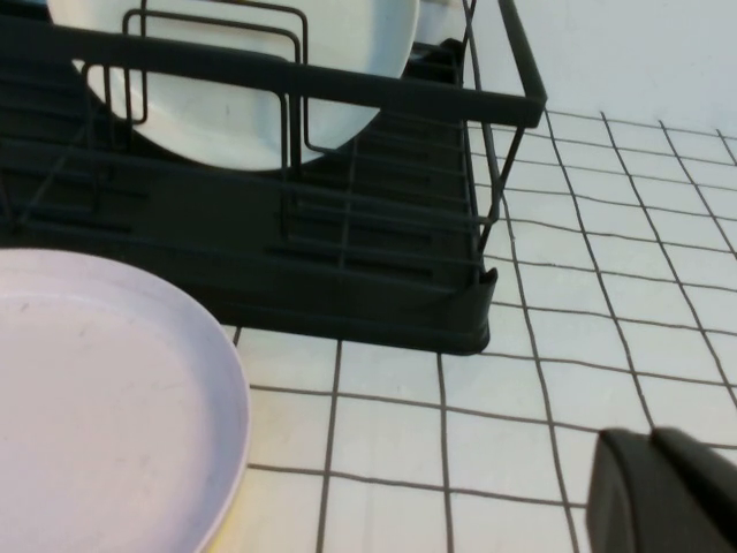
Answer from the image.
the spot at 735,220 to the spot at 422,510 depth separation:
21.3 centimeters
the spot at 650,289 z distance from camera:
43.2 centimeters
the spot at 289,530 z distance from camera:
27.9 centimeters
